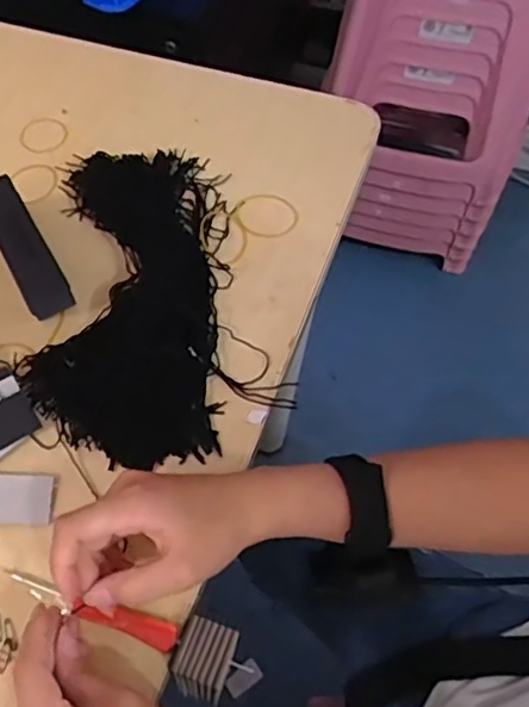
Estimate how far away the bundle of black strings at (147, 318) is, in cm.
51.5
